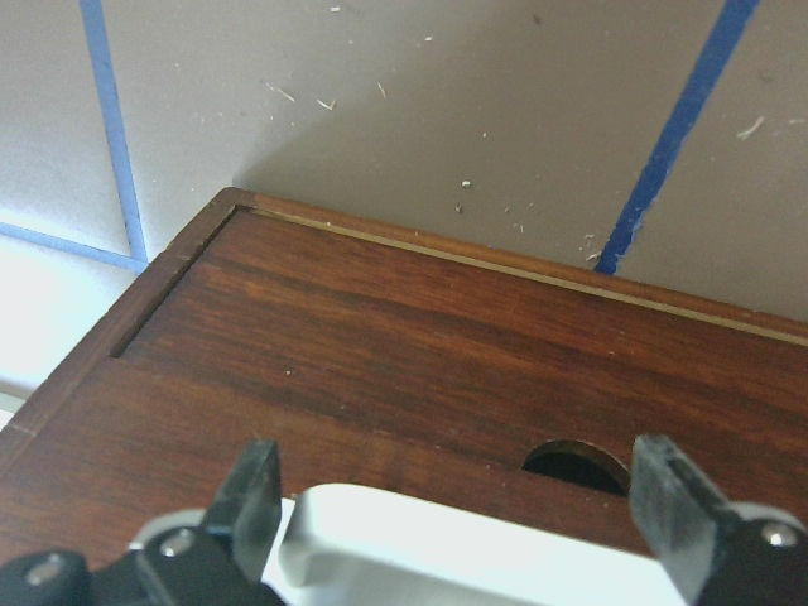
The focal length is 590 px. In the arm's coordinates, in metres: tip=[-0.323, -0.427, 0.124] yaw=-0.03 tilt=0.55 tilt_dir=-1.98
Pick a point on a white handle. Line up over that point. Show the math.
White handle: at (466, 544)
Where the gripper would land: (456, 444)
Gap right in the picture ≈ 0.007 m
Gap up in the picture ≈ -0.006 m
Picture right, in the arm's axes = (cos(yaw), sin(yaw)) = (cos(-0.03), sin(-0.03)) = (1.000, -0.030)
Picture up, in the arm's axes = (-sin(yaw), cos(yaw)) = (0.030, 1.000)
Move = gap right · picture right + gap up · picture up = 0.007 · (1.000, -0.030) + (-0.006) · (0.030, 1.000) = (0.007, -0.006) m
Target = tip + move = (-0.323, -0.427) + (0.007, -0.006) = (-0.316, -0.433) m
Distance to move = √(0.007² + (-0.006)²) = 0.009 m
Lined up before the move (within 0.02 m)? 0.009 < 0.02, so yes
